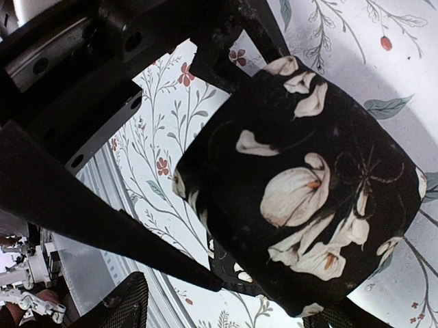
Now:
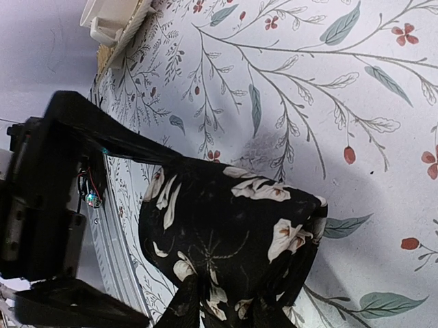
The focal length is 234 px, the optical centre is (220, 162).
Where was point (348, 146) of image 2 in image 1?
[384, 36]
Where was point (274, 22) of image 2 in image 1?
out of view
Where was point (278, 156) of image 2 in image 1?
[314, 46]
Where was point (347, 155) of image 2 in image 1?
[384, 43]
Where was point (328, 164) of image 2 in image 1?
[367, 51]
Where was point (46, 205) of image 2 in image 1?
moved
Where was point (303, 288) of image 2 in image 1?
hidden
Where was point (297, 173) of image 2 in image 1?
[336, 59]
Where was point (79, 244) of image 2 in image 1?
moved
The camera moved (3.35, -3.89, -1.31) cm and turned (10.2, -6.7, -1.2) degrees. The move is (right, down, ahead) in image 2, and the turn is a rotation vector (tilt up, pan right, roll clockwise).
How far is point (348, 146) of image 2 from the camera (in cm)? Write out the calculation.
Match in image 1: (384, 36)
Lens distortion: too large to triangulate
Depth by eye ≈ 9.8 cm
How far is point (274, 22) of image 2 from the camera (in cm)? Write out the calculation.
Match in image 1: out of view, so can't triangulate
Depth by eye ≈ 13.4 cm
